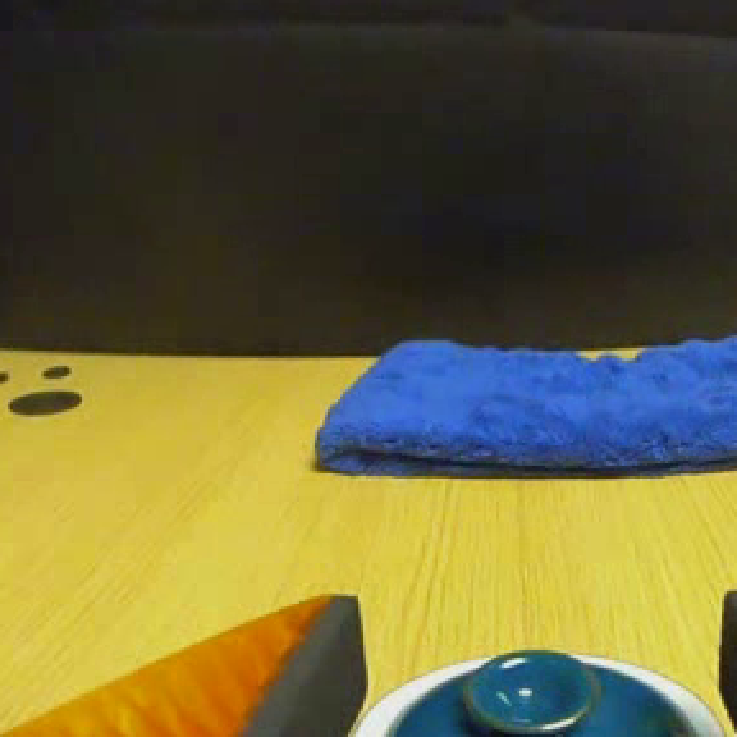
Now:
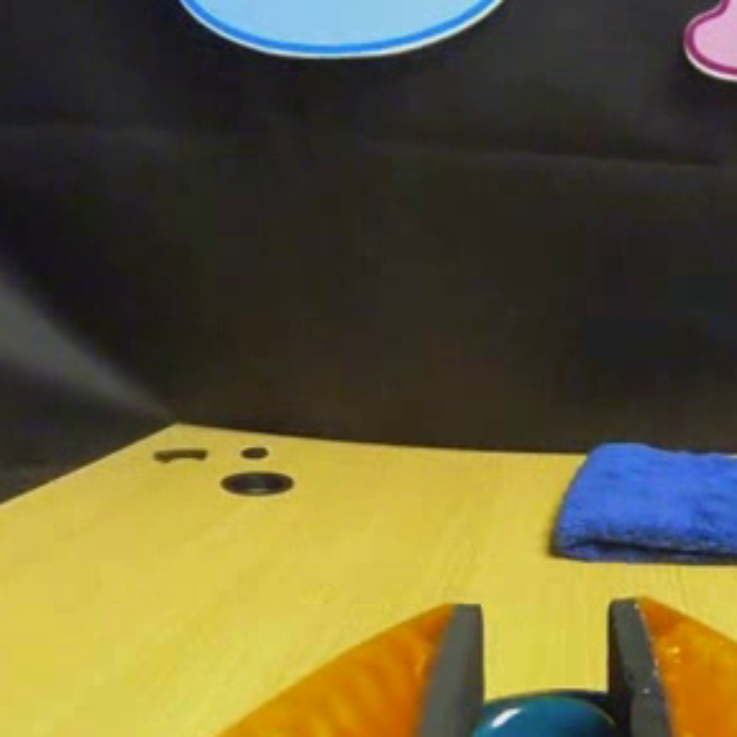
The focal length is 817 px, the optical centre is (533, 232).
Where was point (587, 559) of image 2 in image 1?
[349, 472]
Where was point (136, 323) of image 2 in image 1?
out of view
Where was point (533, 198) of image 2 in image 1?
[299, 77]
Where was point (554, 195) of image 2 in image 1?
[321, 73]
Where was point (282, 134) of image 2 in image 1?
[44, 33]
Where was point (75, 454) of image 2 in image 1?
out of view
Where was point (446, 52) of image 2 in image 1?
out of view
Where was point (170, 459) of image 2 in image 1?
out of view
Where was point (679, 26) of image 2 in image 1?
out of view
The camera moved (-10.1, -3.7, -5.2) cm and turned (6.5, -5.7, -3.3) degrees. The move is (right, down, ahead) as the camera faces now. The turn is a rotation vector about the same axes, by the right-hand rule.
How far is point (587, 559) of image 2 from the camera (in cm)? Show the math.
In image 1: (349, 472)
Lens distortion: too large to triangulate
Depth ≈ 46.9 cm
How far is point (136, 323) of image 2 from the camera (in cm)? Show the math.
In image 1: out of view, so can't triangulate
Depth ≈ 64.0 cm
